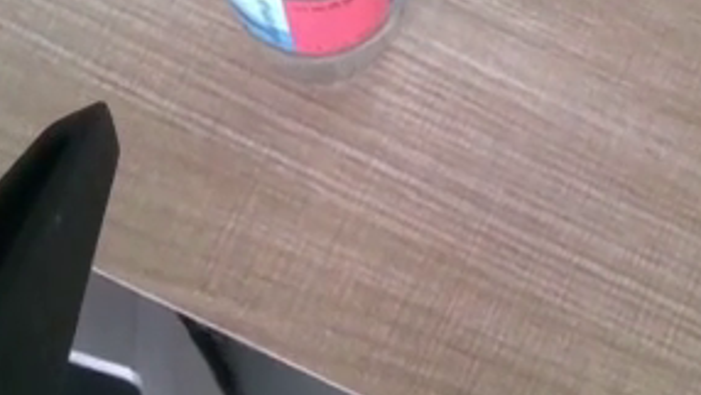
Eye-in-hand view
Depth to the spot at pixel <579, 234>, please. I need it in cm.
Answer:
approx. 29.9cm
Depth to the spot at pixel <87, 180>, please. I need it in cm.
Answer:
approx. 11.1cm
Depth to the spot at pixel <82, 229>, please. I need it in cm.
Answer:
approx. 11.0cm
Depth to the spot at pixel <670, 391>, please. I need it in cm.
Answer:
approx. 29.5cm
Depth to the spot at pixel <280, 18>, please. I need it in cm.
Answer:
approx. 21.7cm
Depth to the spot at pixel <491, 67>, please. I need it in cm.
Answer:
approx. 30.4cm
